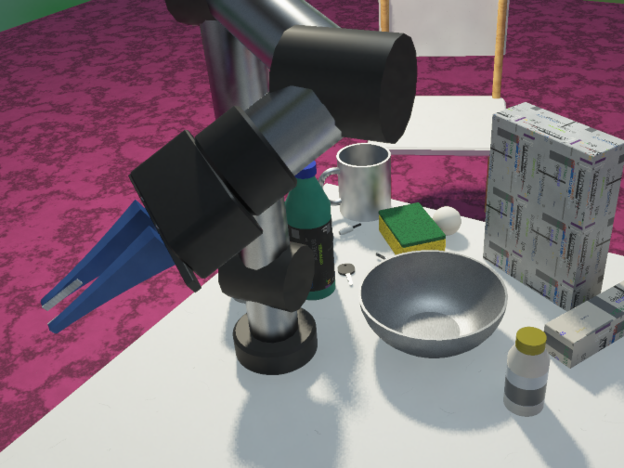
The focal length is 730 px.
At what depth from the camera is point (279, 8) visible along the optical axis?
0.56 meters

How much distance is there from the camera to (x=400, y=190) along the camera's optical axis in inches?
116.00

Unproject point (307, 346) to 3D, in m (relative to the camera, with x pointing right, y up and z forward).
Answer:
(-0.005, -0.132, 0.854)

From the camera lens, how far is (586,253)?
873 mm

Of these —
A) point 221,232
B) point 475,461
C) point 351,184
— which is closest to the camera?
point 221,232

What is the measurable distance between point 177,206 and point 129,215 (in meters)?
0.05

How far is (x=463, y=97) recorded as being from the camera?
253.5cm

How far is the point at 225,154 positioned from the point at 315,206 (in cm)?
41.5

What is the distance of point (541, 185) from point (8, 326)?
6.524ft

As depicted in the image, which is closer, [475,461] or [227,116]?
[227,116]

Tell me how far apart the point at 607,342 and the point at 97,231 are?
2315 millimetres

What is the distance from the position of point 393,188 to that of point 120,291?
8.189 feet

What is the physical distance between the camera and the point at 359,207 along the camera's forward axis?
1.12 meters

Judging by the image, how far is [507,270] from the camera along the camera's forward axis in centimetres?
98.8

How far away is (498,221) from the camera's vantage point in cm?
96.9

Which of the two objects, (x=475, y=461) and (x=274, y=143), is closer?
(x=274, y=143)

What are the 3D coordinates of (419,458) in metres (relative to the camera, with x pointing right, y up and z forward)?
(0.109, -0.228, 0.740)

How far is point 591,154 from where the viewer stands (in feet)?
2.62

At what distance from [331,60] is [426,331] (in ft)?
1.60

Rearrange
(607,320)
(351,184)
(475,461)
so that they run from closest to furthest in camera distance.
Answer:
(475,461)
(607,320)
(351,184)

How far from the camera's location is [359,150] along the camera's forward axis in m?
1.15

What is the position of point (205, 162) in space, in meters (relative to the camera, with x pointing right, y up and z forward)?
(-0.074, 0.050, 0.511)
